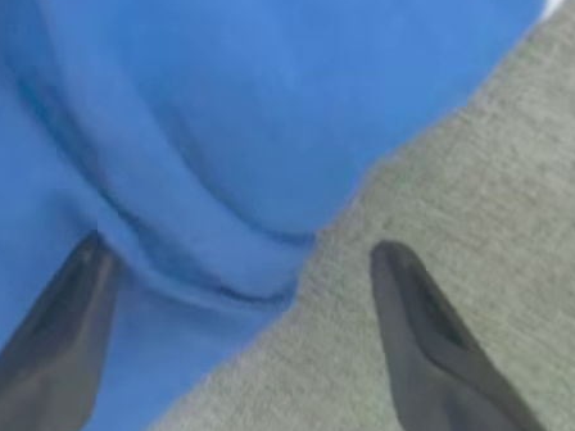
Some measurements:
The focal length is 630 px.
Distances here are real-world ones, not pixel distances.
- I'm wondering how far the spot at (425, 234) is from the spot at (507, 85).
- 3.1 centimetres.
- Is it the spot at (54, 329) or the spot at (295, 359) that's farther from the camera?
- The spot at (295, 359).
- quick check: the spot at (507, 85) or the spot at (34, 344) closer to cam?
- The spot at (34, 344).
- What's the camera's distance to the spot at (425, 234)?
- 12.6 centimetres.
- Looking at this photo, what's the depth of the spot at (462, 155)?
- 12.2 centimetres.
- Measure the straight-line distance from the spot at (54, 329) to the spot at (462, 155).
- 7.8 centimetres.
- Tell me how far into the scene the spot at (425, 295) sits, measured from the camera.
- 9.7 centimetres.
